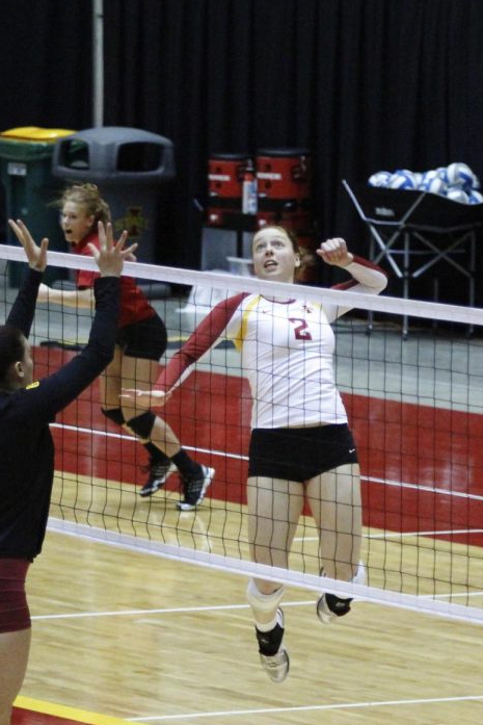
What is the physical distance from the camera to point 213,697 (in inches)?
555

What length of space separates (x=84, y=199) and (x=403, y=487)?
4184 millimetres

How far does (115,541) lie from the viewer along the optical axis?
43.8 ft

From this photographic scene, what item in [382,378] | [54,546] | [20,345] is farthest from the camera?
[382,378]

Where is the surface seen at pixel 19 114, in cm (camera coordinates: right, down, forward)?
(-238, -265, 3677)

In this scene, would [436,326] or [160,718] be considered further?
[436,326]

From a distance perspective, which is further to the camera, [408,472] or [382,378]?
[382,378]

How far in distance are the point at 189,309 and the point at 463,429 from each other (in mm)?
7690

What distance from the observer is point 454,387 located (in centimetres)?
2705

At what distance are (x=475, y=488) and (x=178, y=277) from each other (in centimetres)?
822

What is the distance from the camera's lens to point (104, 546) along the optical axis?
18827mm

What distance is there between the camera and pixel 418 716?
1370 centimetres

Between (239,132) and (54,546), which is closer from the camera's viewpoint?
(54,546)

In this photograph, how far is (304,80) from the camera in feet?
105

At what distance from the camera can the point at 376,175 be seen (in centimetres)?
2988

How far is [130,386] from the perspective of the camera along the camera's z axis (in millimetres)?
19701

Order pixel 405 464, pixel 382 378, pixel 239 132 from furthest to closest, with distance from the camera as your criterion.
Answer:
pixel 239 132 → pixel 382 378 → pixel 405 464

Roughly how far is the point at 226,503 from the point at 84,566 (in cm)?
246

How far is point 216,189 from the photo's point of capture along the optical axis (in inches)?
1269

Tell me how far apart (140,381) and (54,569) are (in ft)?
6.19

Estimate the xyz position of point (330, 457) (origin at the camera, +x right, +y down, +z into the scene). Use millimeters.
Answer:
(347, 368, 13331)

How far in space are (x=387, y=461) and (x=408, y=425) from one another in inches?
65.8

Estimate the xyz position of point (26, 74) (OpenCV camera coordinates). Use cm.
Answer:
(-229, -306, 3647)
